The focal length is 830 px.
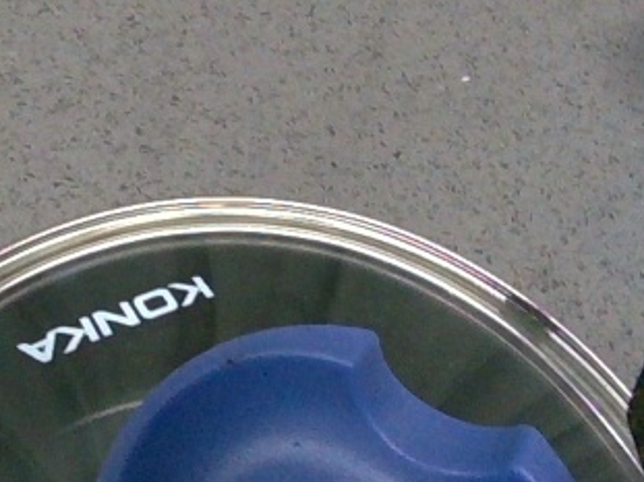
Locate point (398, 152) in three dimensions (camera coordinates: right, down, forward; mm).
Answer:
(28, -33, 316)

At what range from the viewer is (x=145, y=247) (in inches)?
5.91

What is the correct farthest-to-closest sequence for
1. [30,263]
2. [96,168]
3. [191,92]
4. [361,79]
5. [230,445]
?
[361,79], [191,92], [96,168], [30,263], [230,445]

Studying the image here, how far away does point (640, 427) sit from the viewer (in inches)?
4.24

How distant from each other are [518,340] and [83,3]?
0.242m

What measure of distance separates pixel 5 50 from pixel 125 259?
19.2 centimetres

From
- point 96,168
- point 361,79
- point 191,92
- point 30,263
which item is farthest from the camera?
point 361,79

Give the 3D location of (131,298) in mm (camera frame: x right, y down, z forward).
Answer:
(-35, 11, 148)

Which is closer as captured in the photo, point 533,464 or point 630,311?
point 533,464

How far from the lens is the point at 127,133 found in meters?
0.291

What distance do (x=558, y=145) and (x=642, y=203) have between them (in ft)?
0.123

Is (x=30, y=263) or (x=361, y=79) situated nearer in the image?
(x=30, y=263)

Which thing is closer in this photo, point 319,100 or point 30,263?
point 30,263

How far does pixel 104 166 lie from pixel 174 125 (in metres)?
0.033

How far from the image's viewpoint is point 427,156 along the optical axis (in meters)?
0.319

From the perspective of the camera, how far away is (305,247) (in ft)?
0.520

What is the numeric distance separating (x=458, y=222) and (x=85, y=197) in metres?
0.131

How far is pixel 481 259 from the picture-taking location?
29.4 cm

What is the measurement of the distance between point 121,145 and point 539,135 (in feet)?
0.537

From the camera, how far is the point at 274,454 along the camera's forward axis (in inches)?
3.90

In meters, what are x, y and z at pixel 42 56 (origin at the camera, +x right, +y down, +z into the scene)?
(-0.107, -0.071, 0.304)

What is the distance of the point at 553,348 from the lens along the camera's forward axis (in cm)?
16.1

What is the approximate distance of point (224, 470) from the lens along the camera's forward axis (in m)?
0.097
